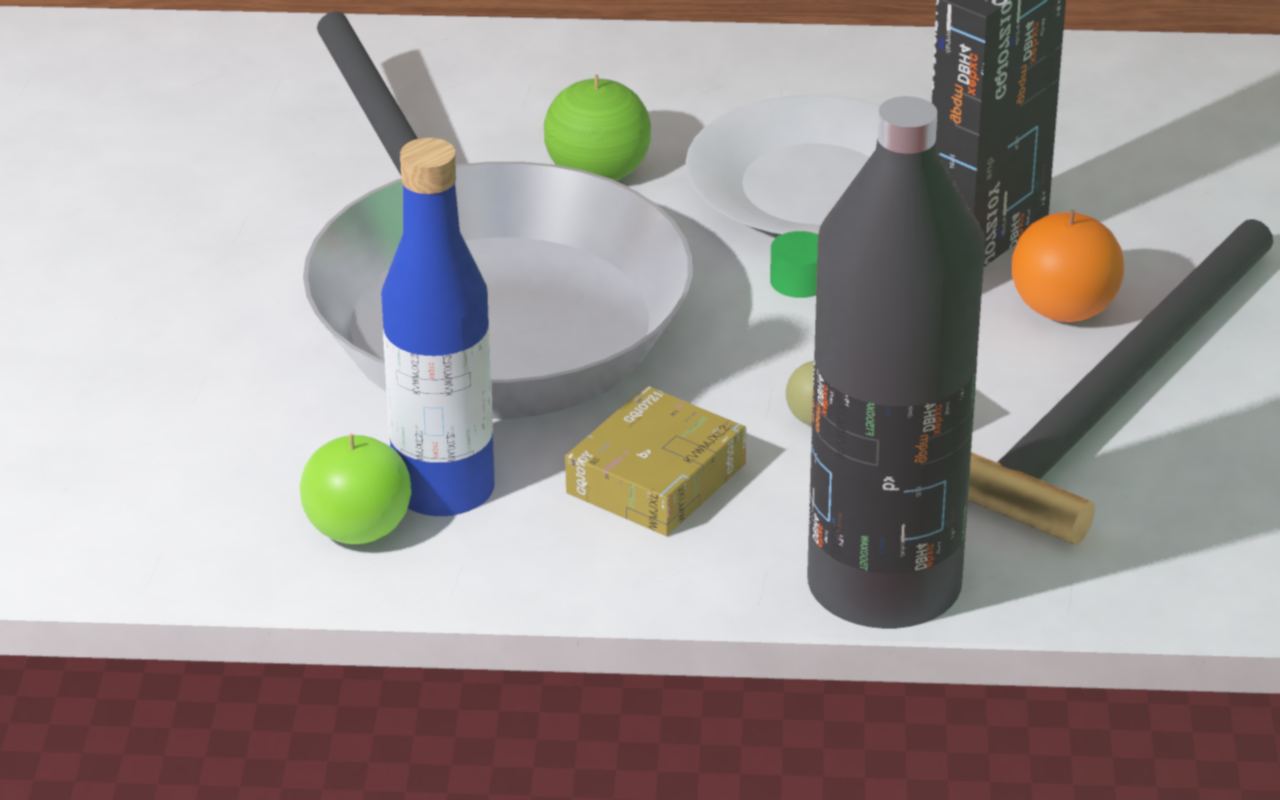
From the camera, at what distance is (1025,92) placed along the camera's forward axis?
216.5cm

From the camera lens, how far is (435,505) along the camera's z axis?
2.009 meters

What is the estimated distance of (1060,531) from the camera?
198.1cm

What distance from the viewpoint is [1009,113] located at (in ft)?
7.085

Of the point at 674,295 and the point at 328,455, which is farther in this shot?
the point at 674,295

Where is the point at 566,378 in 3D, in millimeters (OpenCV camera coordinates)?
(-43, -13, 2055)

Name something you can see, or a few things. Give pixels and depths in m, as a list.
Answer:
- bottle [437,343]: 1.940 m
- cylinder [794,264]: 2.174 m

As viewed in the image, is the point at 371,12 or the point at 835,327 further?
the point at 371,12

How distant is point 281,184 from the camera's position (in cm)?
229.5

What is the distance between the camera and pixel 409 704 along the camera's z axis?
2.831 metres

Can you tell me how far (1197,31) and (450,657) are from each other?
0.892m

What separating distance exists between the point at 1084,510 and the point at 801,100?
1.547 feet

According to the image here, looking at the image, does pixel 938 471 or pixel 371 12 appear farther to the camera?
pixel 371 12

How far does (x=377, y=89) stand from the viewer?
7.468 feet

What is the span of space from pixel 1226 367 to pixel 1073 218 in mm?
131

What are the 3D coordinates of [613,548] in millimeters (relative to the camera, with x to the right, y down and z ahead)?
(-15, 85, 1990)

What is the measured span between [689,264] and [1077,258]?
0.780ft

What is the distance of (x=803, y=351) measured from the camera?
214.3 cm
